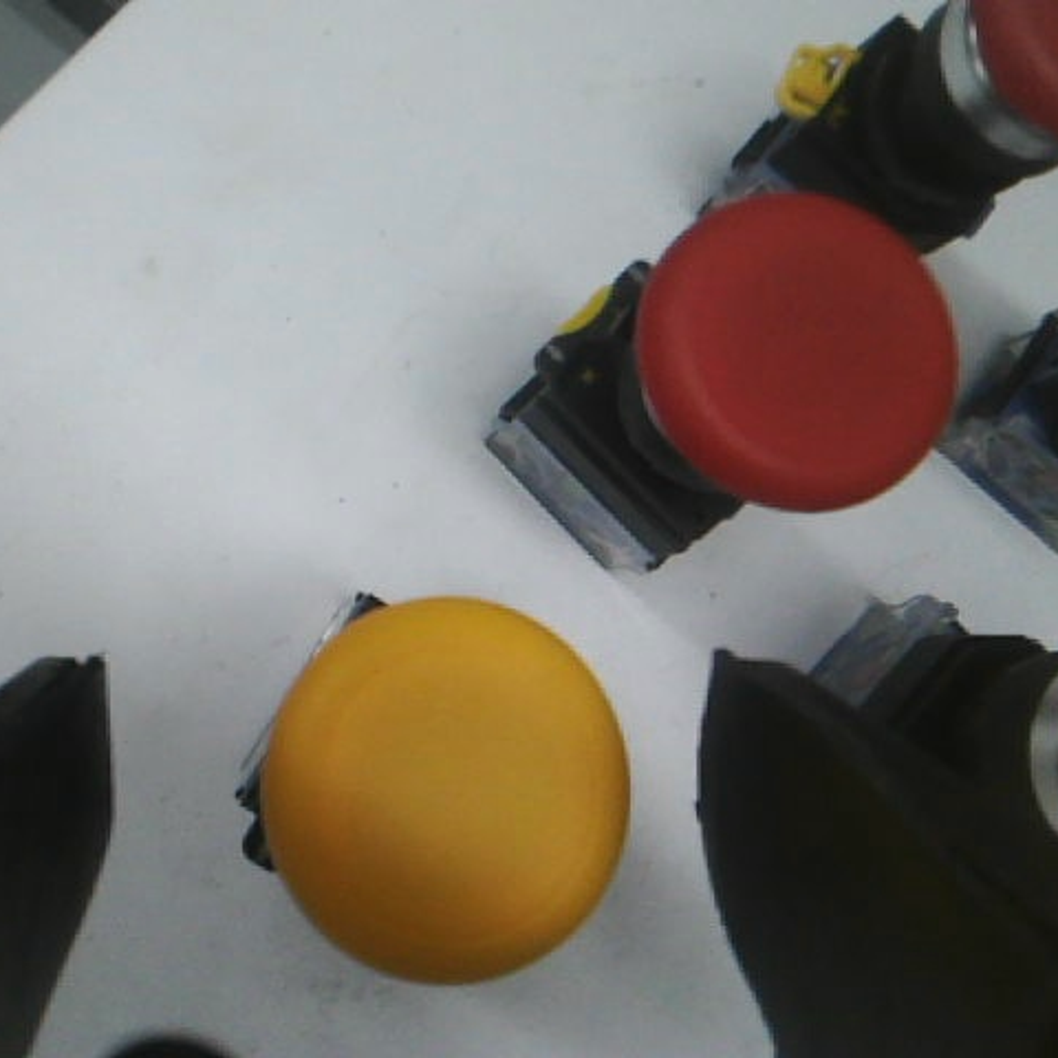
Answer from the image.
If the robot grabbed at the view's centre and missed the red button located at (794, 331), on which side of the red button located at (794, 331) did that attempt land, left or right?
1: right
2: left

2

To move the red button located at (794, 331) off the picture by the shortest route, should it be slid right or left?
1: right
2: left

1

